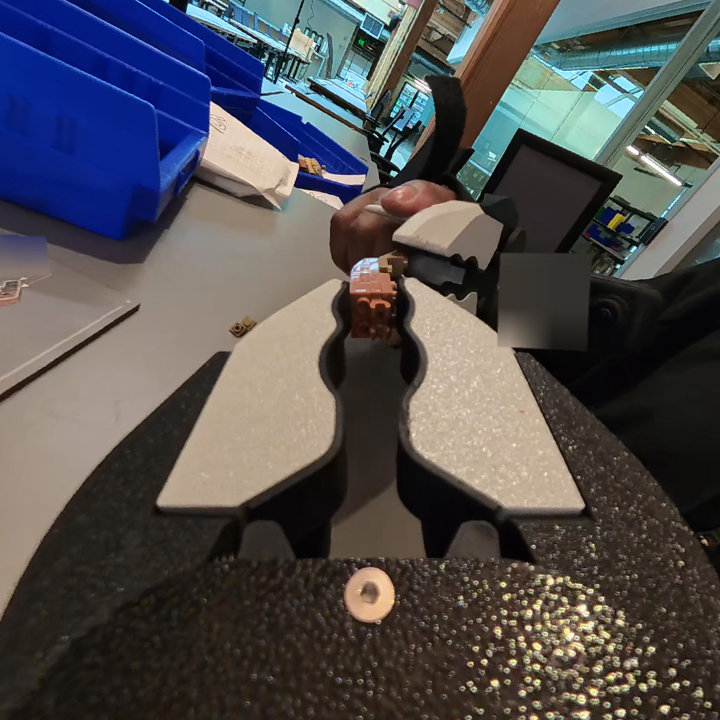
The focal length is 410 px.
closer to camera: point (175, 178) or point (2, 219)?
point (2, 219)
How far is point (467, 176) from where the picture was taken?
approximately 406.1 cm
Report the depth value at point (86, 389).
approximately 20.0 cm
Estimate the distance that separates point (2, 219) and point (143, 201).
approximately 8.0 cm
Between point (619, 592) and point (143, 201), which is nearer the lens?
point (619, 592)
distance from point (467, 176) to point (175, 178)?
approximately 436.5 cm
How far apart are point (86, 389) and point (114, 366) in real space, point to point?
approximately 2.0 cm
